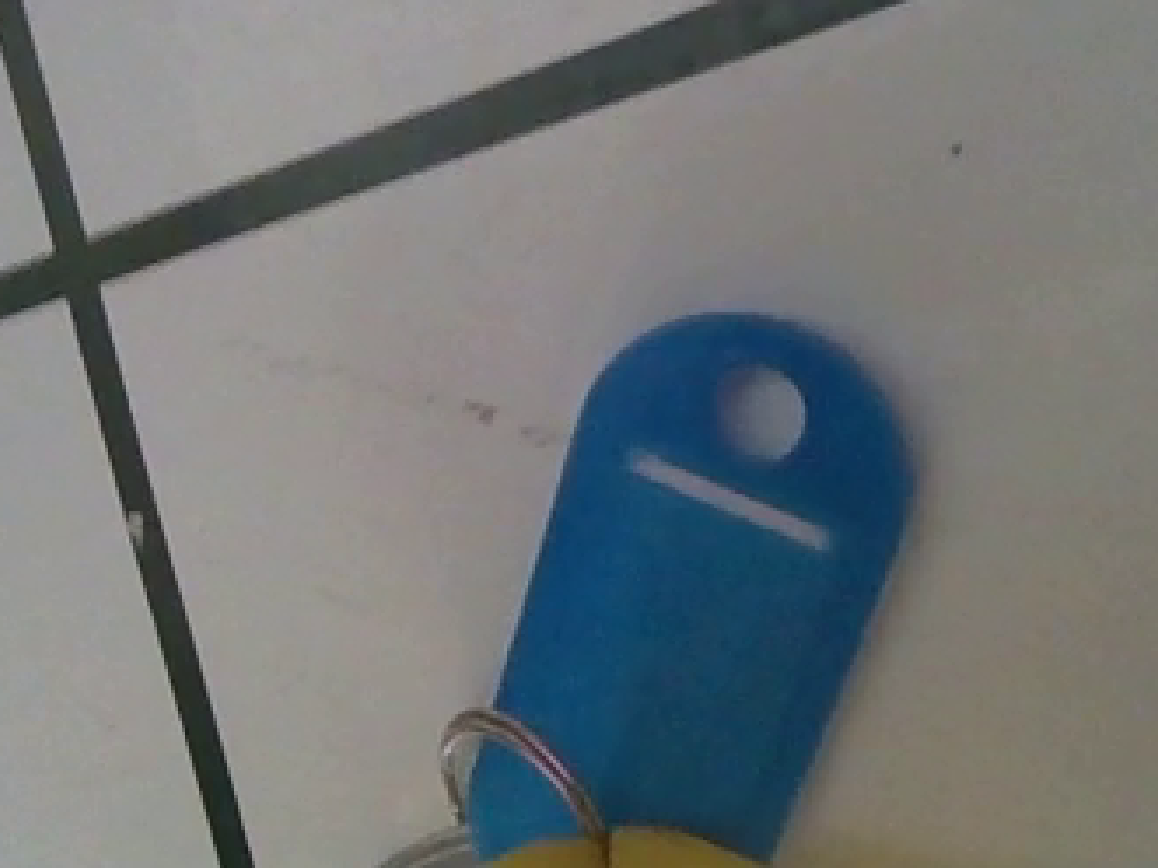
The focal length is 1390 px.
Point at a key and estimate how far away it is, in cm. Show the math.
Position in the image: (704, 593)
Edges: (551, 522), (870, 628)
Size in the image = √((870 − 551)² + (628 − 522)²) = 336 px
Physical size ≈ 2.2 cm
Distance = focal length × physical size / size in the image = 1390 × 2.2 / 336 = 9.1 cm
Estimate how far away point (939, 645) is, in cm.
8.6
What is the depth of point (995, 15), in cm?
7.9
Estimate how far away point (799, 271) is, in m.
0.087
